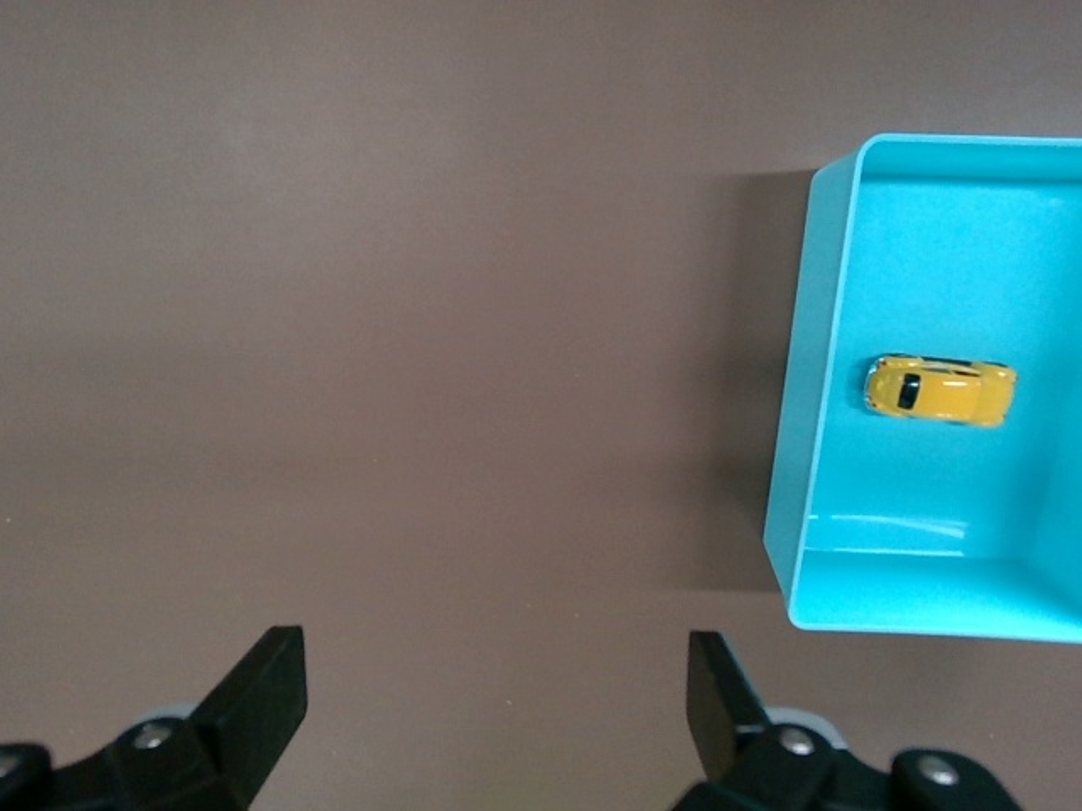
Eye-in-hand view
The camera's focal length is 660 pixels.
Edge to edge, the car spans 4 cm.
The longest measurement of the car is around 10 cm.
